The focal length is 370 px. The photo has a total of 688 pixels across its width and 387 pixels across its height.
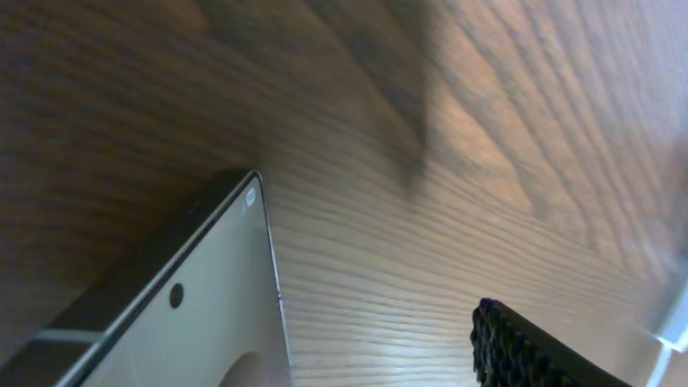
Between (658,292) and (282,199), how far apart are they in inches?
18.01

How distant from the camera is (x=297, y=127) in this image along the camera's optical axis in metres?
0.09

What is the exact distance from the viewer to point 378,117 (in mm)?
96

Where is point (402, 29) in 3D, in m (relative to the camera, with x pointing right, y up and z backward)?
(0.015, 0.041, -0.090)

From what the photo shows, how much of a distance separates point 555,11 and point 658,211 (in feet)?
0.76

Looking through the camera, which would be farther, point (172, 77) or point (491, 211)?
point (491, 211)

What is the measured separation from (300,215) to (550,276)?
169mm

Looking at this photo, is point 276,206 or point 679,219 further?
point 679,219

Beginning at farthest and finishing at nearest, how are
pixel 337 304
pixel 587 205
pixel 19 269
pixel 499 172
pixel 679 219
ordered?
1. pixel 679 219
2. pixel 587 205
3. pixel 499 172
4. pixel 337 304
5. pixel 19 269

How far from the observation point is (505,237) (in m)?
0.16

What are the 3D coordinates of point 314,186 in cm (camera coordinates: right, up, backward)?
(-0.8, 0.2, -9.3)

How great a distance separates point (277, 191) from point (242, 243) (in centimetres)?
1.7

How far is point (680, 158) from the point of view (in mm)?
250

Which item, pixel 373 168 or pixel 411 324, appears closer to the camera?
pixel 373 168

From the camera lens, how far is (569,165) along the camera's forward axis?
0.540 ft

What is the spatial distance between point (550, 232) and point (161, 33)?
0.605ft

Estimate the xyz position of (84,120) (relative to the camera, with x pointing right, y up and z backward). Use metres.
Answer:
(-0.045, 0.013, -0.063)

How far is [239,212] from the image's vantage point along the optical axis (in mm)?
75

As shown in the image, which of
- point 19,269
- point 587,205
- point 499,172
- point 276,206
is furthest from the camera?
point 587,205

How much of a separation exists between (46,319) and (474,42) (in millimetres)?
122

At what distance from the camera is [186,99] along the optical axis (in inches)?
2.75

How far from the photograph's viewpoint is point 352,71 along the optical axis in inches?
3.42

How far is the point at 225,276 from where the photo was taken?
71mm
